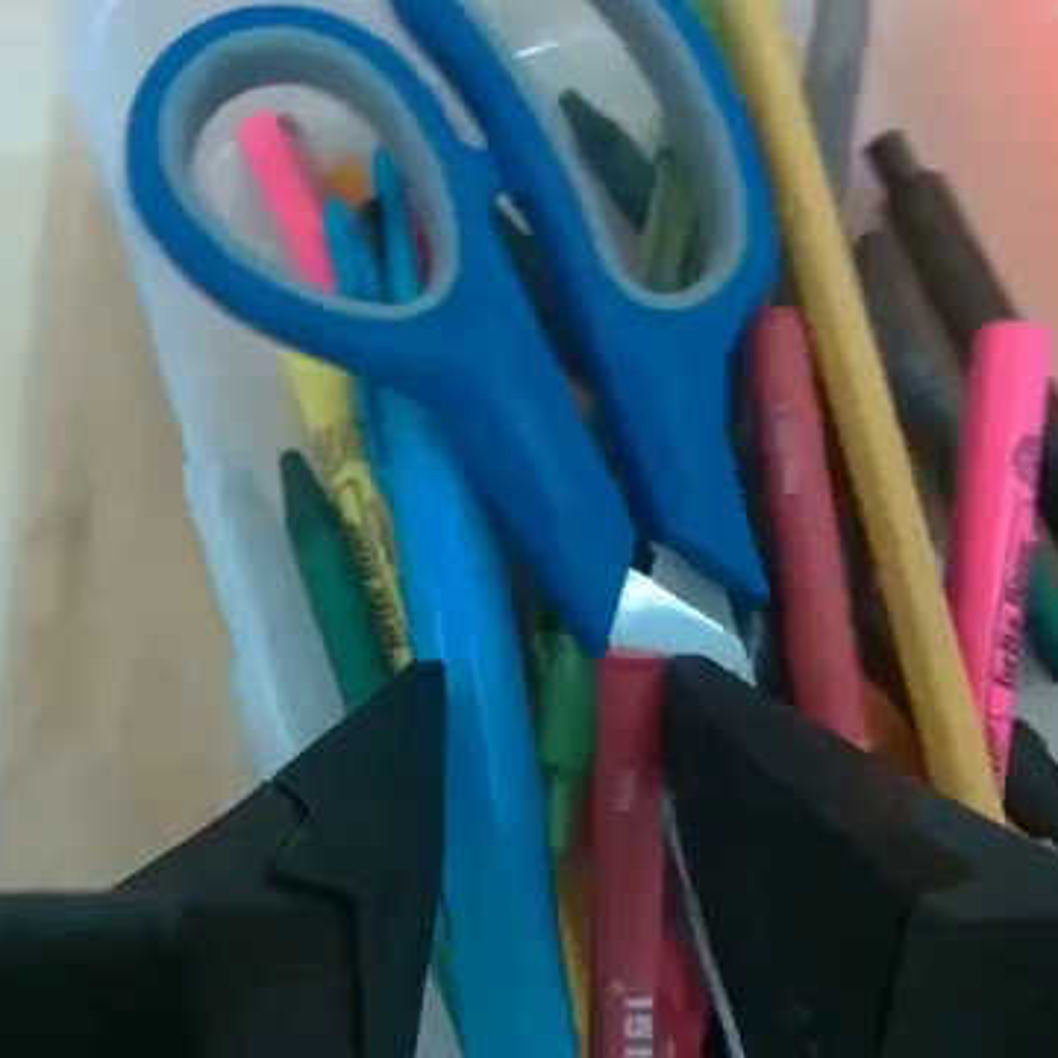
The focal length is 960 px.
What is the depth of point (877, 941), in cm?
6.2
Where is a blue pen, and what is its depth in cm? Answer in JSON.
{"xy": [480, 753], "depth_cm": 9.9}
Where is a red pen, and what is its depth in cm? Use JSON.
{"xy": [800, 498], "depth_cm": 11.0}
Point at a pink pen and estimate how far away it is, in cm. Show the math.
Pixel: (1003, 424)
Edge pixels: (977, 707), (1013, 320)
Apparent span = sqrt((1013 - 977)^2 + (707 - 320)^2) = 389 px
Actual span ≈ 4.7 cm
Depth = focal length * actual span / apparent span = 960 * 4.7 / 389 = 11.6 cm
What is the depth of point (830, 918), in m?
0.07
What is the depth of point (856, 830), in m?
0.07
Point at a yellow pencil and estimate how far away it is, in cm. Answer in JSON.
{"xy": [762, 54], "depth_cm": 11.9}
